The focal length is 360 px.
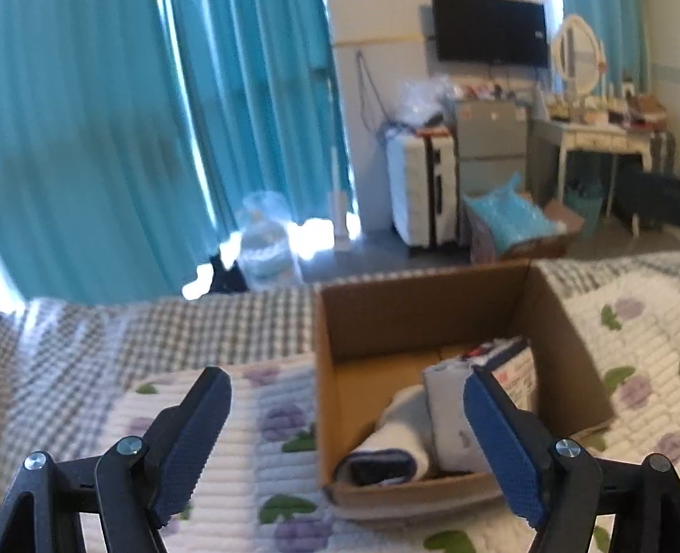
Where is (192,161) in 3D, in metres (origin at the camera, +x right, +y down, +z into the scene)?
(-0.855, -0.663, 1.881)

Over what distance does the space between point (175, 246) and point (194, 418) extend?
1.763 meters

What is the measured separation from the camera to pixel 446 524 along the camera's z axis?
0.796 feet

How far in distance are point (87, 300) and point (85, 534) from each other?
1.020 meters

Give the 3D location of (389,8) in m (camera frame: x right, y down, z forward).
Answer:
(0.264, -1.449, 1.533)

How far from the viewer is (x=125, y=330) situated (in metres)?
0.487

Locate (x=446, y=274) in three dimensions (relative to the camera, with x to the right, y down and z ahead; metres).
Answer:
(0.099, -0.002, 0.327)

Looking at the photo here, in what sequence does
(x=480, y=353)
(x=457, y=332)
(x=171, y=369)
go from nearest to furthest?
1. (x=480, y=353)
2. (x=457, y=332)
3. (x=171, y=369)

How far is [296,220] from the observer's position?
7.224 feet

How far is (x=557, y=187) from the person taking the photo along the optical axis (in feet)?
5.466

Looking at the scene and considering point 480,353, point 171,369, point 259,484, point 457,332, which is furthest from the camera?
point 171,369

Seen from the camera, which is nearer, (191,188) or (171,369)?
(171,369)

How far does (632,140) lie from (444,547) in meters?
2.218

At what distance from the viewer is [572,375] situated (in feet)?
0.795

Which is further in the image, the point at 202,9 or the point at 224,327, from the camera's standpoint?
the point at 202,9

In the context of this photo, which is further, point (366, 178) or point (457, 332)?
point (366, 178)

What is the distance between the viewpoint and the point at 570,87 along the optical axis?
1.586 m

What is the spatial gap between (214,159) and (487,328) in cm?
199.7

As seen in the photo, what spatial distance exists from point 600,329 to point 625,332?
0.036 meters

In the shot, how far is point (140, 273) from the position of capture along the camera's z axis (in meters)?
1.350

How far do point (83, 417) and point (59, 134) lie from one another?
1.041 m

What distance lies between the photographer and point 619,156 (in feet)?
5.683

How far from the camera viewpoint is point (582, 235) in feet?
5.652
